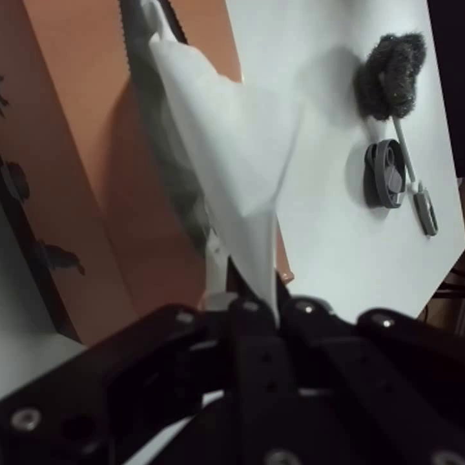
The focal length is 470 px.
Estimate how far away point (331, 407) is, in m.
0.093
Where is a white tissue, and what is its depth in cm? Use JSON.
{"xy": [234, 155], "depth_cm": 15.9}
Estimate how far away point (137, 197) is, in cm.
22.3
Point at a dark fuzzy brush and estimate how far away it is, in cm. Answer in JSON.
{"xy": [386, 75], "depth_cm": 53.2}
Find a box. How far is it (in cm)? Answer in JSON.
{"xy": [30, 52], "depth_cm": 19.8}
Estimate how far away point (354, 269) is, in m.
0.581
